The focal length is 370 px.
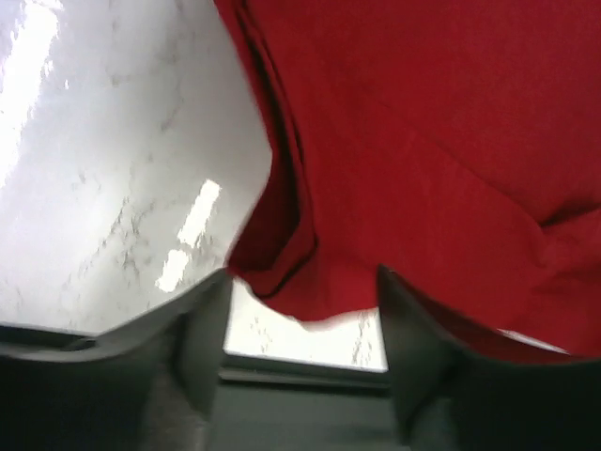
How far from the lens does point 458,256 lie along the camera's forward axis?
0.348m

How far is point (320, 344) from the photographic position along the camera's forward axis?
32.8cm

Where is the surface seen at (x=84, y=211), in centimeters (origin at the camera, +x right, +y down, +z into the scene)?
(-12.1, -0.8, 20.0)

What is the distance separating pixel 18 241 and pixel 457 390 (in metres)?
0.221

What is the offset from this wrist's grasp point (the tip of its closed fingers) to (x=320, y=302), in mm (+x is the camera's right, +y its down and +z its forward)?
(13, 41, 141)

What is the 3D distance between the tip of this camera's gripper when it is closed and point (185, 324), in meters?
0.068

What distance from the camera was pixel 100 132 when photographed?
7.38 inches

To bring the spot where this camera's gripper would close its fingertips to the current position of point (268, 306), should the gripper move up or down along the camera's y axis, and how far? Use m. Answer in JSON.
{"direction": "down", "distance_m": 0.043}

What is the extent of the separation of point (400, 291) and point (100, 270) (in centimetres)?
18.3

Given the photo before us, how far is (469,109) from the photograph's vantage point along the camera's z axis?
281 mm

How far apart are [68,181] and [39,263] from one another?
5.0 cm

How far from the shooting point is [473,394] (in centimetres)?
5.7

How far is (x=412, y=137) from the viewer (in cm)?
26.9

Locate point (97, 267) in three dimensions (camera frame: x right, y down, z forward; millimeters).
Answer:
(-123, 24, 215)

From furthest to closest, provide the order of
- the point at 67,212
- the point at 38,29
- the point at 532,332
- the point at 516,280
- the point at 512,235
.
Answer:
the point at 532,332
the point at 516,280
the point at 512,235
the point at 67,212
the point at 38,29

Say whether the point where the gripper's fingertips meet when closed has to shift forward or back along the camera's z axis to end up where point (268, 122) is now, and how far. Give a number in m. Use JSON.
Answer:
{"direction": "forward", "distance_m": 0.071}

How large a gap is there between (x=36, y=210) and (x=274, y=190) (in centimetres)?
13.2

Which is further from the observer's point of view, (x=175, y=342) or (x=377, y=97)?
(x=377, y=97)

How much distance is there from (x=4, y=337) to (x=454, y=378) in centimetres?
25.1

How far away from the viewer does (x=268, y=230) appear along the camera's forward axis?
24.7 centimetres

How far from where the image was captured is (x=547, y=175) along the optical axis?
1.173 ft

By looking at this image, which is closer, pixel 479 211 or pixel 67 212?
pixel 67 212

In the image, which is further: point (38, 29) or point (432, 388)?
point (38, 29)

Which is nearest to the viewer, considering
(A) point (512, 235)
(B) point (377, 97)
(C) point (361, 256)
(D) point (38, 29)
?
(D) point (38, 29)

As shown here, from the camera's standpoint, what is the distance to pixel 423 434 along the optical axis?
0.269 ft

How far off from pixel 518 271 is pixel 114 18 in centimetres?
41.5

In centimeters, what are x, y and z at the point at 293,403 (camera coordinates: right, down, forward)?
(-1.2, 16.6, 34.3)
